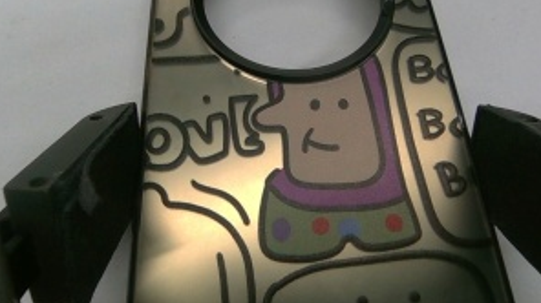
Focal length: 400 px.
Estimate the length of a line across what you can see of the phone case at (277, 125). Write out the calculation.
Real size ≈ 6.9 cm
Opposite edges: (145, 125), (461, 125)
Size in pixels = 461 - 145 = 316 px
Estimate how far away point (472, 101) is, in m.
0.11
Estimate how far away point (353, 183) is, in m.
0.08
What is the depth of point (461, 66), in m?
0.12
